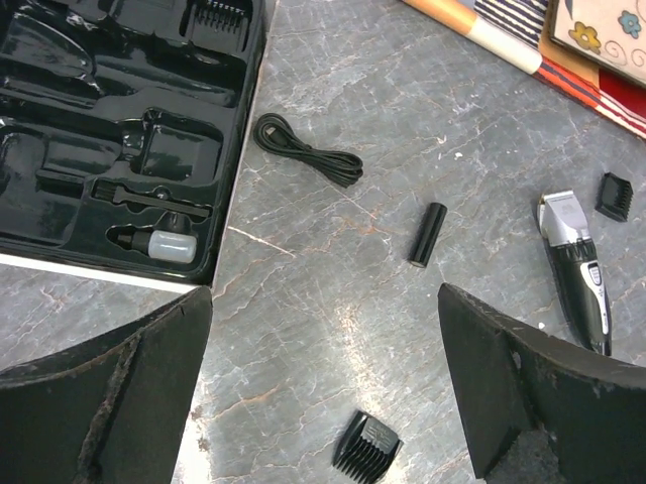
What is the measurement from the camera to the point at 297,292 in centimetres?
36.0

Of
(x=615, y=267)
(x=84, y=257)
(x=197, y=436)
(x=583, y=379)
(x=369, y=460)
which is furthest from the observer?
(x=615, y=267)

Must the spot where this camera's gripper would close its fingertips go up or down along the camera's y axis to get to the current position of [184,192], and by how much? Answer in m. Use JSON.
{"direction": "up", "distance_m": 0.058}

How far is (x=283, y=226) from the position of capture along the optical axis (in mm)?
365

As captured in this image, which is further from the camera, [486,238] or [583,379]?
[486,238]

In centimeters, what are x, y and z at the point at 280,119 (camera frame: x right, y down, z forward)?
(-4.6, -11.8, 37.5)

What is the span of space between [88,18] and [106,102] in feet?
0.248

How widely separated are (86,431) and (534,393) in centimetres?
8.7

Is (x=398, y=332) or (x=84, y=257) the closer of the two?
(x=84, y=257)

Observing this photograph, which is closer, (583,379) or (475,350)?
(583,379)

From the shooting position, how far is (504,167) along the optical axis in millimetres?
438

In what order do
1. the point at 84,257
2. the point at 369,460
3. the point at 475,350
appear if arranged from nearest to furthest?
the point at 475,350 < the point at 84,257 < the point at 369,460

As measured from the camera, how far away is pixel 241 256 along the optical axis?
0.352 m

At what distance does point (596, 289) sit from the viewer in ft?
1.297

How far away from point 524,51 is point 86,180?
0.465 meters

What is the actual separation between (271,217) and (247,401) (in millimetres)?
163

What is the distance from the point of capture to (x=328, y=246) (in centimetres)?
37.4

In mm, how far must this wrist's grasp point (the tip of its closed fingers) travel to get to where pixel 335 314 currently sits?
222

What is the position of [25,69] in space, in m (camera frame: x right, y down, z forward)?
(-0.221, -0.128, 0.286)

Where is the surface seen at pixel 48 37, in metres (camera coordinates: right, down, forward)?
(-0.224, -0.165, 0.313)

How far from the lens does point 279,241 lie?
1.189ft

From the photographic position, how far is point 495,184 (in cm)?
43.2

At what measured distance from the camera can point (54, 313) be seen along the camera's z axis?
309 millimetres

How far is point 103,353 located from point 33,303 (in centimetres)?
29.0

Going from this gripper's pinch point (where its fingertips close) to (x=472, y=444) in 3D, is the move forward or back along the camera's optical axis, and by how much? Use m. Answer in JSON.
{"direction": "back", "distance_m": 0.035}

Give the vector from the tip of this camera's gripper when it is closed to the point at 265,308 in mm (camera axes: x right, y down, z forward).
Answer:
(-54, 39, 202)

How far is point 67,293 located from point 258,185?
0.593 feet
